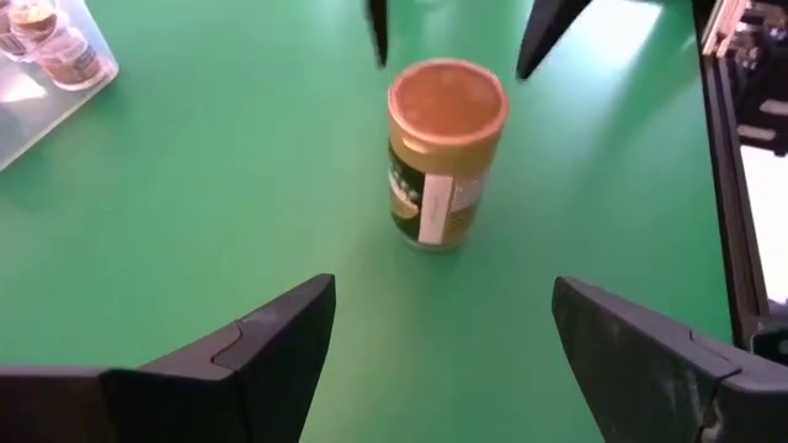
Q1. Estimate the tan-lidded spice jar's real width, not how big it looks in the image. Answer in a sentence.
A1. I'd put it at 2.1 inches.

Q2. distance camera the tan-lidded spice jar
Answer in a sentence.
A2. The tan-lidded spice jar sits about 7.5 inches away.

